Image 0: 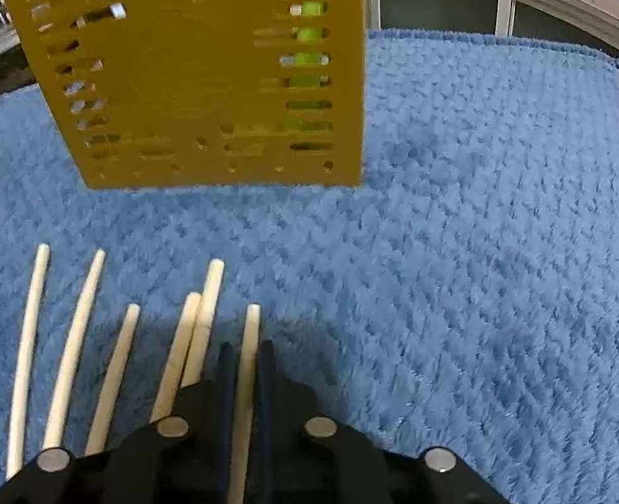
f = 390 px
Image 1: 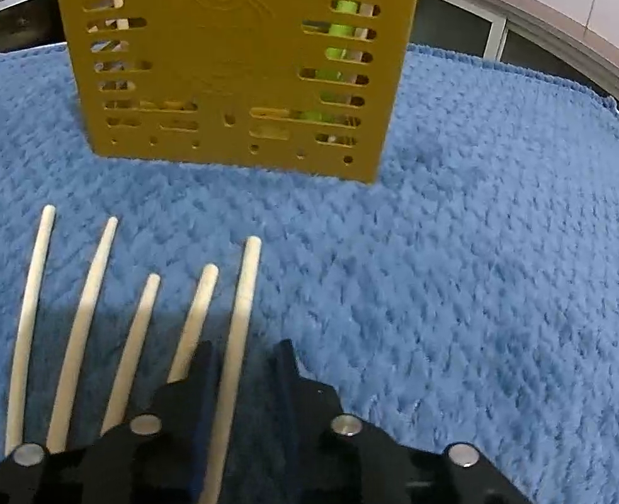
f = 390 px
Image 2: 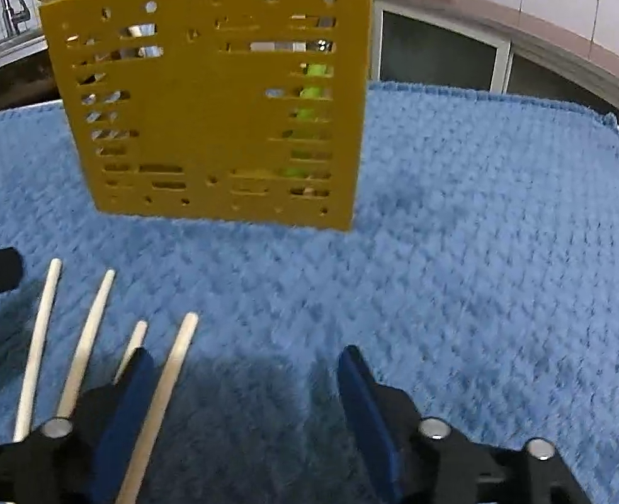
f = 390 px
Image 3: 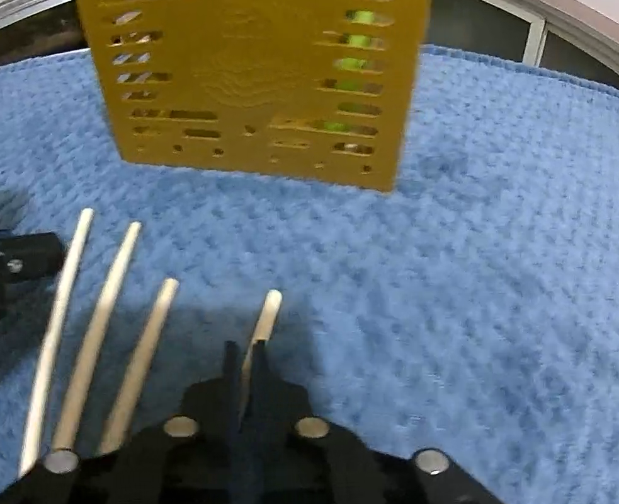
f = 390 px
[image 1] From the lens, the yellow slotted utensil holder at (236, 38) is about 0.14 m away.
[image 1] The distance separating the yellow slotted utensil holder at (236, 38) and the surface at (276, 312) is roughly 0.11 m.
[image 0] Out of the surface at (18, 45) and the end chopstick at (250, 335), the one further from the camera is the surface at (18, 45).
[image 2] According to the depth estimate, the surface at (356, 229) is 0.21 m from the camera.
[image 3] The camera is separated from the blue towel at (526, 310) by 0.15 m.
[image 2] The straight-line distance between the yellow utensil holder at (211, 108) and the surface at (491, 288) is 0.16 m.
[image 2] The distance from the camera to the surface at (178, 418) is 0.13 m.
